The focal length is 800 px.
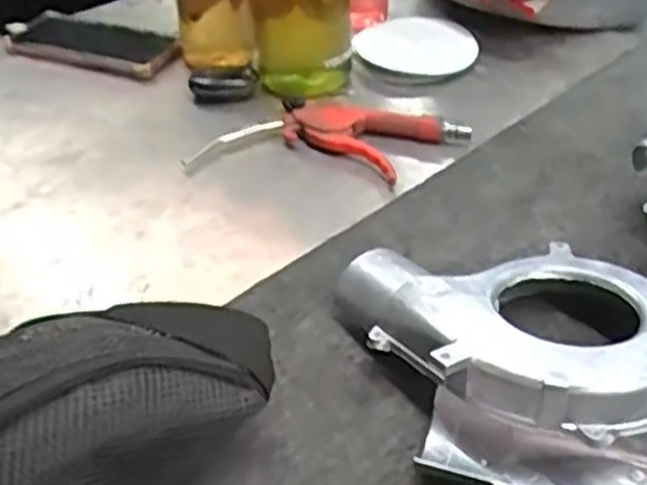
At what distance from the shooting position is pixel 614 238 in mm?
571

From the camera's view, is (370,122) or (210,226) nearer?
(210,226)

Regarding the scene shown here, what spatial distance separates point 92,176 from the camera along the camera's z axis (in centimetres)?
64.2

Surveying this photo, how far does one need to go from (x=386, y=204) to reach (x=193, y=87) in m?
0.235

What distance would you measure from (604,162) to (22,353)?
46.4 cm

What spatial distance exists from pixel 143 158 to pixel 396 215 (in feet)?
0.709

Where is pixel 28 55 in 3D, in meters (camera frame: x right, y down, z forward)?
(-0.284, -0.180, 0.791)

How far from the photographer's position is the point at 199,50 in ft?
2.594

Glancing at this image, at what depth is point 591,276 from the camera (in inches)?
19.00

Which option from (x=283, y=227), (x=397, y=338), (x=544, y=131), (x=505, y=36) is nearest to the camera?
(x=397, y=338)

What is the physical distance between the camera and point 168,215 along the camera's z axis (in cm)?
61.8

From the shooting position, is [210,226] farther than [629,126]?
No

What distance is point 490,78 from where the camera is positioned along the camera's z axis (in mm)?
770

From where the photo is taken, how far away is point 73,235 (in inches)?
23.22

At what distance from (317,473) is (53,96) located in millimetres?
468

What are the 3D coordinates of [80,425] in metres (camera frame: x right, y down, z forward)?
(-0.107, 0.081, 0.361)

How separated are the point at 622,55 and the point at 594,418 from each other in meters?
0.496

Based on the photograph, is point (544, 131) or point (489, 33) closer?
point (544, 131)

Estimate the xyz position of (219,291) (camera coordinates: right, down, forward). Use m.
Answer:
(-0.071, 0.034, 0.557)

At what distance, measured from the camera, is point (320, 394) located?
469mm

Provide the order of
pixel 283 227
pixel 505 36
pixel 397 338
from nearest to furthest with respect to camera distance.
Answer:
1. pixel 397 338
2. pixel 283 227
3. pixel 505 36

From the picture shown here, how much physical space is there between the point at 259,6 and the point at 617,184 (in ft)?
1.184

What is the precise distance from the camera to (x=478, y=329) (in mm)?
437
